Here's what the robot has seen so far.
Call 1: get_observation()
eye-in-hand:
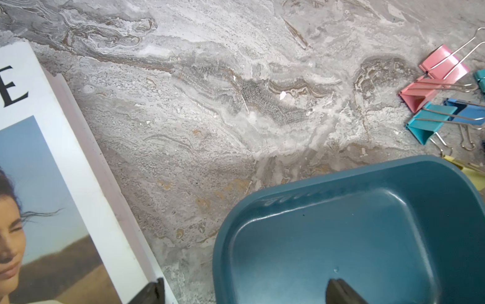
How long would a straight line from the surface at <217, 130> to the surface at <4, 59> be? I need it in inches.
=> 7.1 in
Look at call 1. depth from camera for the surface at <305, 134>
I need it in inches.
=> 9.6 in
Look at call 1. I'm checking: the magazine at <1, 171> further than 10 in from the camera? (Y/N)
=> N
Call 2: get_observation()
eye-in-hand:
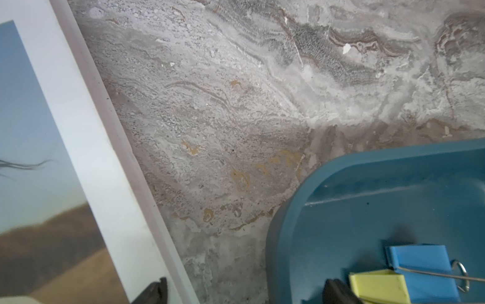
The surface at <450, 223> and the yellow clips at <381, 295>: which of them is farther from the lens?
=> the surface at <450, 223>
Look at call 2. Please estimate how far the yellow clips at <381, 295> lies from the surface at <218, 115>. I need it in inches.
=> 6.2 in
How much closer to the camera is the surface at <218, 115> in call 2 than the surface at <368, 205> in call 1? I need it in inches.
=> 2.5 in
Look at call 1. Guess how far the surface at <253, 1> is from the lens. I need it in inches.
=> 11.5 in
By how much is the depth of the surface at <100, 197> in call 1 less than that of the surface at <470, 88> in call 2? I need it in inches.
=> 2.0 in
